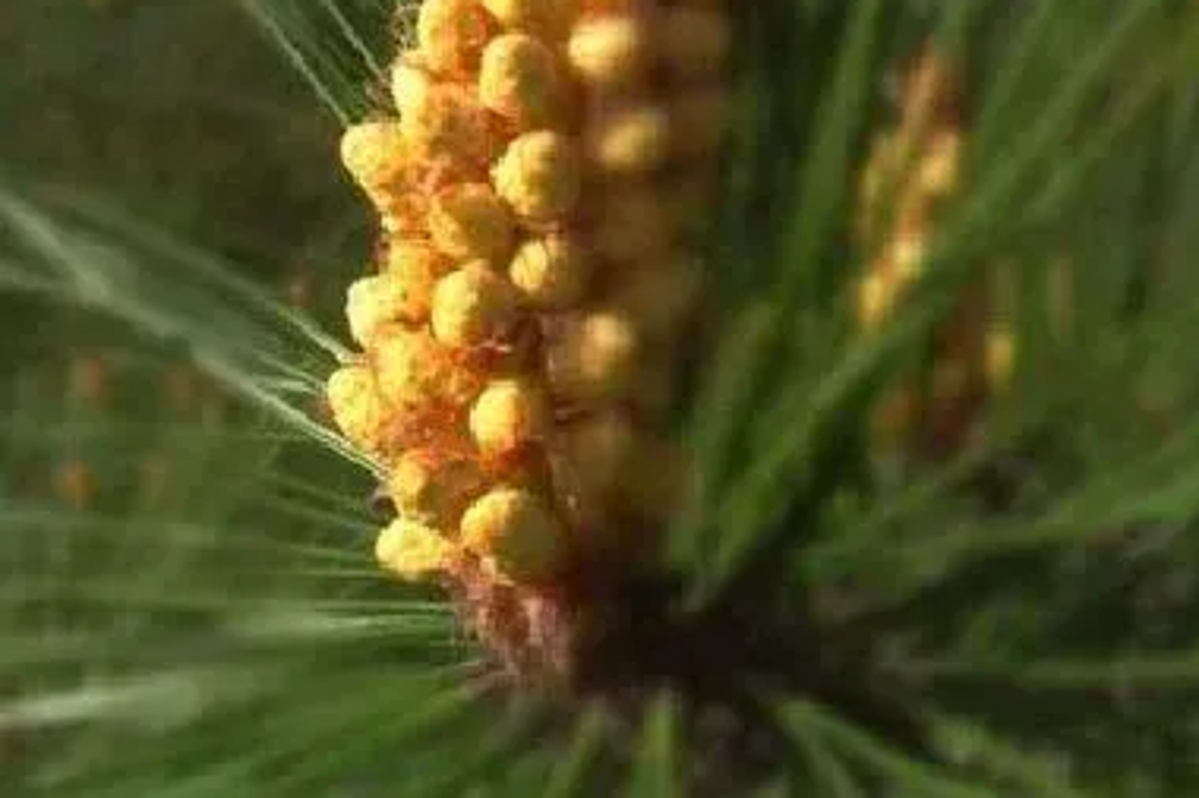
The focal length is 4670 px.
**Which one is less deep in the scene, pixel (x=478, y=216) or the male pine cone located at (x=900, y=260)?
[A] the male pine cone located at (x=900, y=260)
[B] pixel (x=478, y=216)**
[B] pixel (x=478, y=216)

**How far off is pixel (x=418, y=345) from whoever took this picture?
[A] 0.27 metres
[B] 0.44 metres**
[B] 0.44 metres

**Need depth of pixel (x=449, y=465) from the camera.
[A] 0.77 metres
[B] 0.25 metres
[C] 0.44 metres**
[C] 0.44 metres

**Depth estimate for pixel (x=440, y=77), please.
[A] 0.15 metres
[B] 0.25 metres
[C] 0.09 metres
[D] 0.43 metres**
[D] 0.43 metres

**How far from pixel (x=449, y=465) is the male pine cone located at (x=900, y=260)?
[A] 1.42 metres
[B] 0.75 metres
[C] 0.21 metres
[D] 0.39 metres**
[C] 0.21 metres

